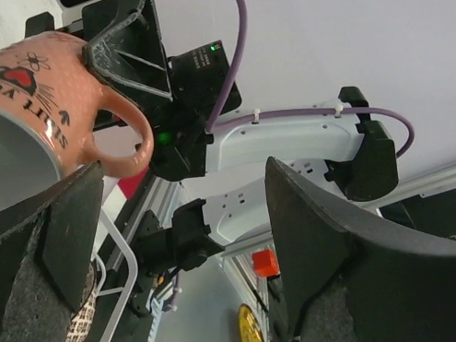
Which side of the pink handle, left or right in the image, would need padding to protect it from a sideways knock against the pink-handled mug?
Left.
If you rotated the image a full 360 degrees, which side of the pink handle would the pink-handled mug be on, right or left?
Left.
